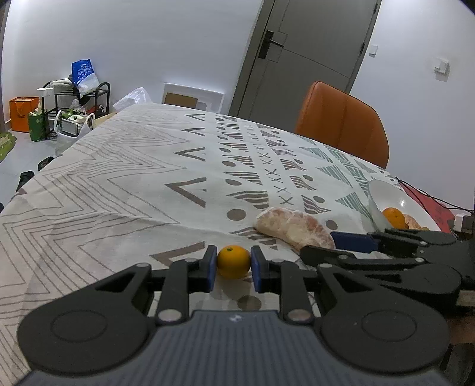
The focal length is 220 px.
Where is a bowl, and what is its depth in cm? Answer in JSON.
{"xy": [383, 193], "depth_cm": 32.8}
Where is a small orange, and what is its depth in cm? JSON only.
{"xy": [234, 261], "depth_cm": 13.3}
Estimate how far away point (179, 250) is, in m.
0.168
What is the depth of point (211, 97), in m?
1.516
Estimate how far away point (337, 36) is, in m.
1.216
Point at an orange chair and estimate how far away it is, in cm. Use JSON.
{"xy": [341, 122], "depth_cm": 74.0}
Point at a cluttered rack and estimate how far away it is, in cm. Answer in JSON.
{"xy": [74, 104], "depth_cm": 125.6}
